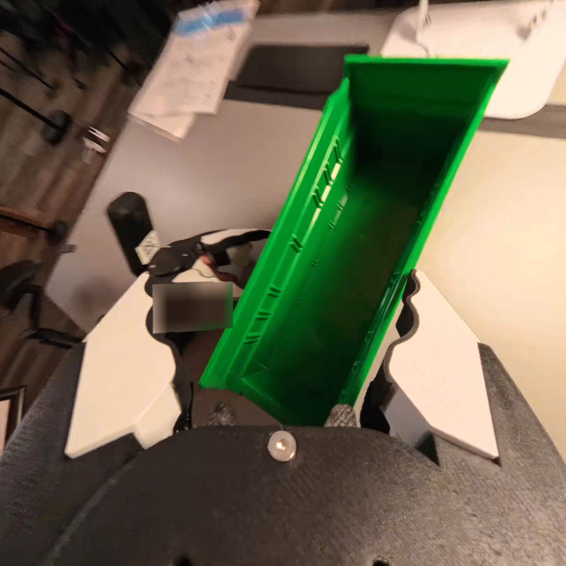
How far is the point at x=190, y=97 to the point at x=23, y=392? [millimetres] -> 738
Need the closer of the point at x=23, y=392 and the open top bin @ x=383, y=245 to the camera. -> open top bin @ x=383, y=245
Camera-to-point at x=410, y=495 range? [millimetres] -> 44
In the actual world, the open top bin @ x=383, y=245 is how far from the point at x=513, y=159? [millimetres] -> 224
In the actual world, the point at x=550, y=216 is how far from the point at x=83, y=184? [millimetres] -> 3018
